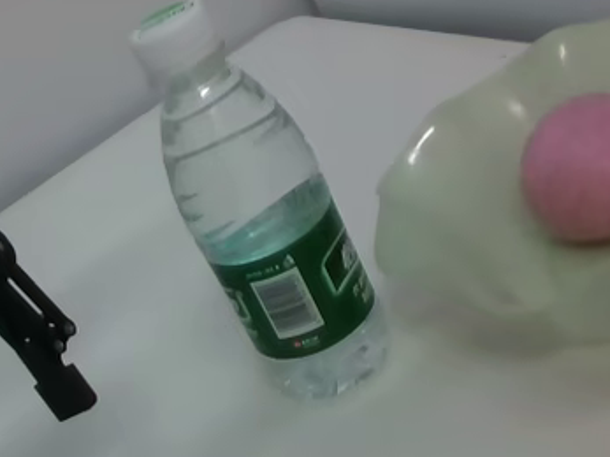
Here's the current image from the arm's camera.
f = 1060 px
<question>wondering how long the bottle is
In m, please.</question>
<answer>0.178 m</answer>
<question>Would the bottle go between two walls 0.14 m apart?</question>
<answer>yes</answer>
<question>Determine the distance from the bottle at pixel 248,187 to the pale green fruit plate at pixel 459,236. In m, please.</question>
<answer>0.122 m</answer>
